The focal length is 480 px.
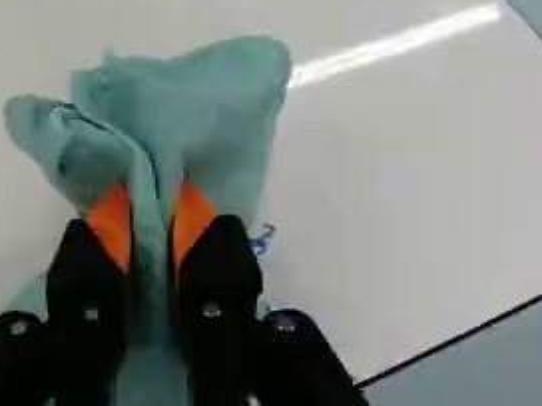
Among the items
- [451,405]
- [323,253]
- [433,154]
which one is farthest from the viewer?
[451,405]

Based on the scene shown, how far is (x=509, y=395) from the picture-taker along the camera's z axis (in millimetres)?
1123

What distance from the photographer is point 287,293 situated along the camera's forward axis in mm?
286

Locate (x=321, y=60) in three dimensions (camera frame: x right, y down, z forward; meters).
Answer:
(0.035, -0.101, 0.343)

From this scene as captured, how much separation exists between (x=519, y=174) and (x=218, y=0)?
227 millimetres

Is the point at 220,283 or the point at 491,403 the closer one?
the point at 220,283

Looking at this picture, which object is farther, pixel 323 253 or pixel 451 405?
pixel 451 405

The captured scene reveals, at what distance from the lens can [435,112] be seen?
347 millimetres

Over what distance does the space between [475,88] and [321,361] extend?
0.29 metres

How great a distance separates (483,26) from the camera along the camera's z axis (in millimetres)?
381

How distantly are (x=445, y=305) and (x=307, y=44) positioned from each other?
18.3 cm

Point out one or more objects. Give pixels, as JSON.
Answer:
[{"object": "crumpled light green cloth towel", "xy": [180, 106]}]

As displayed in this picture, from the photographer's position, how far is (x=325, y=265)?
0.973 feet

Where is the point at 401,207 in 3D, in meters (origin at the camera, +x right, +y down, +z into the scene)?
(0.075, 0.001, 0.319)

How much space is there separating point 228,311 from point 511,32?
351 millimetres

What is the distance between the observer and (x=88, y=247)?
0.404ft

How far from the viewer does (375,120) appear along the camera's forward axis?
0.34 metres

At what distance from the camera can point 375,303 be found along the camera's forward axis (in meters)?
0.30
